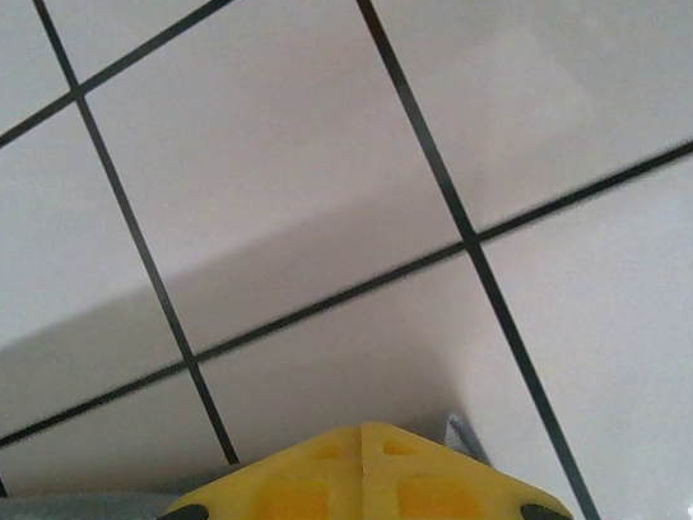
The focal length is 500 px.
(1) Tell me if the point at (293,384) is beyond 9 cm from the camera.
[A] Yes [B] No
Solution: [A]
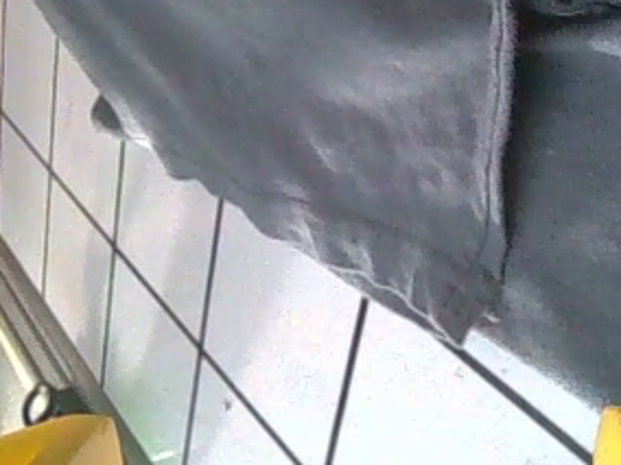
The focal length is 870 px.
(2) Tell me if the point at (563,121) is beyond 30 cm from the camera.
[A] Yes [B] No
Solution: [B]
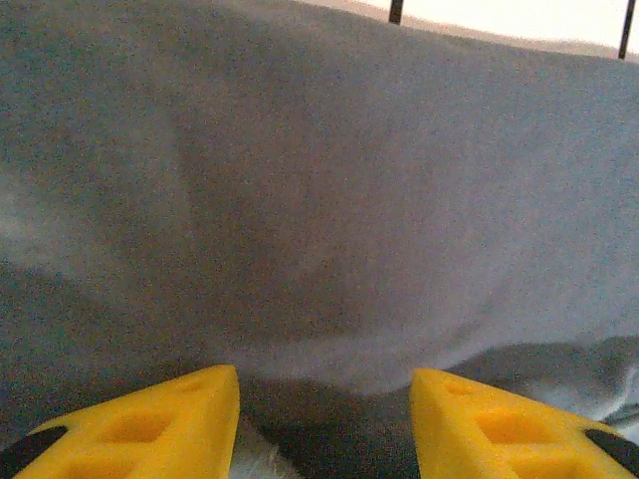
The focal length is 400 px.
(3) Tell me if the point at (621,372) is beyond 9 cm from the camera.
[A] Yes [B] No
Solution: [A]
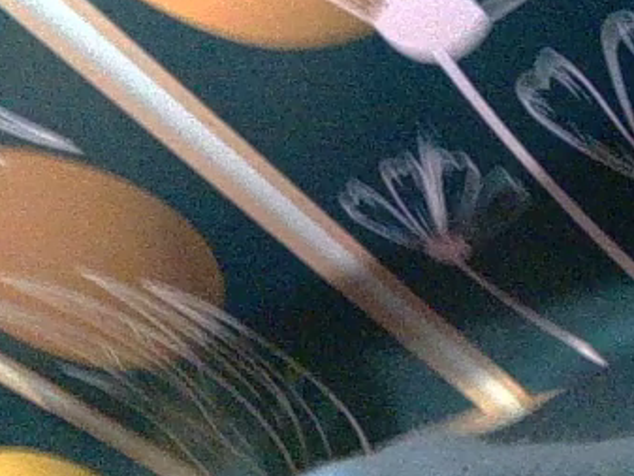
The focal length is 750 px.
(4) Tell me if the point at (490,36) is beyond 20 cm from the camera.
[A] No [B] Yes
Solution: [B]
